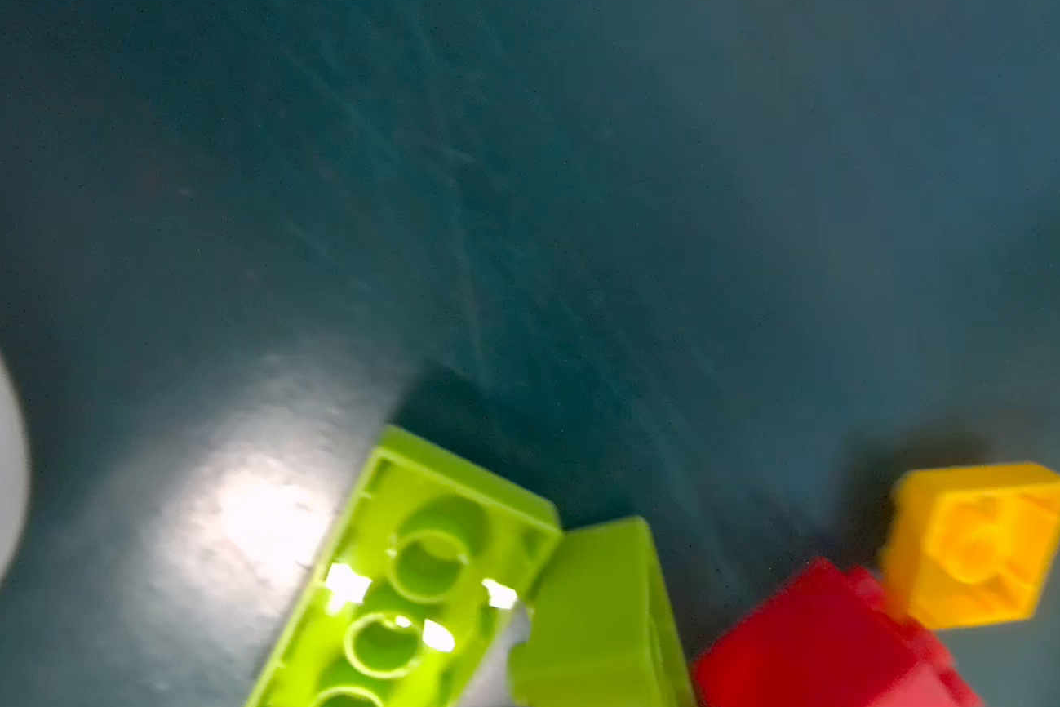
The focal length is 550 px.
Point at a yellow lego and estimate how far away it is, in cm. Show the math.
Pixel: (978, 521)
Endpoints: (976, 467), (986, 623)
Size in the image = sqrt((986 - 976)^2 + (623 - 467)^2) = 156 px
Actual size ≈ 3.1 cm
Distance from the camera = focal length * actual size / size in the image = 550 * 3.1 / 156 = 10.9 cm
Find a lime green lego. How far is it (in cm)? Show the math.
Pixel: (435, 554)
Endpoints: (303, 593), (468, 680)
Size in the image = sqrt((468 - 303)^2 + (680 - 593)^2) = 187 px
Actual size ≈ 3.0 cm
Distance from the camera = focal length * actual size / size in the image = 550 * 3.0 / 187 = 8.8 cm
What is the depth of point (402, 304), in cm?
8.6
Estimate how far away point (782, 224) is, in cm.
9.3
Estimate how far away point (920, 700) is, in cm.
9.3
